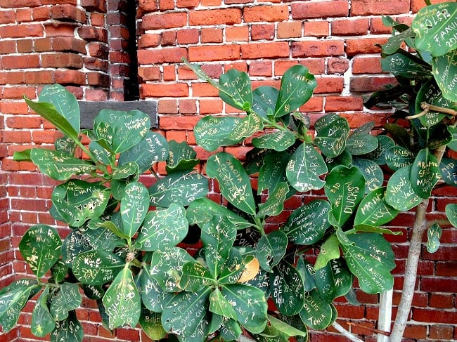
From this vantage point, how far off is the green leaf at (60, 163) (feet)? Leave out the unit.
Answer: 4.9
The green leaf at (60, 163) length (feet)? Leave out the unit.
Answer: 0.6
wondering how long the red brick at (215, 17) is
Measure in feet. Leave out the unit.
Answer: 0.7
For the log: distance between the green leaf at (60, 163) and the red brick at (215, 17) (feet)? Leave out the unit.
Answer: 3.1
